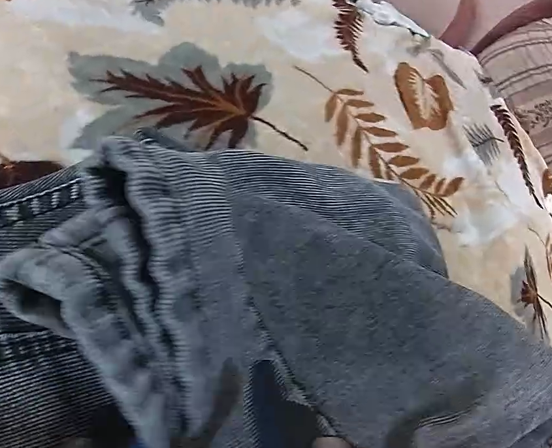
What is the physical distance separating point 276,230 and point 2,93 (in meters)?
0.163

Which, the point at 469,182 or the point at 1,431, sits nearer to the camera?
the point at 1,431

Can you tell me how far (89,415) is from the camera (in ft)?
0.318

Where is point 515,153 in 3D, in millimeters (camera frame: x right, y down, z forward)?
(395, -122, 566)

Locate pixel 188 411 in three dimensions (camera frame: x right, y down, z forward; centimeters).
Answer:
(-2.4, 5.4, 10.5)

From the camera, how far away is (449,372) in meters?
0.130

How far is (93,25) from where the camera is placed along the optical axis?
0.777 feet

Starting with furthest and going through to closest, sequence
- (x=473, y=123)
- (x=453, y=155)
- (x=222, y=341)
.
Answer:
(x=473, y=123) > (x=453, y=155) > (x=222, y=341)

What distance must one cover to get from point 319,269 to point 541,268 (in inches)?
16.36

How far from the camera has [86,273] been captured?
100 millimetres

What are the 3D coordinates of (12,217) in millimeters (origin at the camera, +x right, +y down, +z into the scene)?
(-96, -5, 125)

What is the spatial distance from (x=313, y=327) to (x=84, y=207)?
97 mm

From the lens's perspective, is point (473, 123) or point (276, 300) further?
point (473, 123)

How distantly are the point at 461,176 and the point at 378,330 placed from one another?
0.983 feet

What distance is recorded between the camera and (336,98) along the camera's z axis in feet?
1.100

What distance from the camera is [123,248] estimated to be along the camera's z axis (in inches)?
4.36

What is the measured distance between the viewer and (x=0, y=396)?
0.273 ft

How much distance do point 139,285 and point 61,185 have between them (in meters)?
0.067

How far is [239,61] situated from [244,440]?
10.41 inches

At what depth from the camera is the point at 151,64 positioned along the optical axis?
0.241 metres

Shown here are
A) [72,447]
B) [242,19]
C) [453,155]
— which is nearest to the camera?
[72,447]

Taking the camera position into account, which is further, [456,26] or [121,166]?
[456,26]

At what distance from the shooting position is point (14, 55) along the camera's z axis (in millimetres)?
187
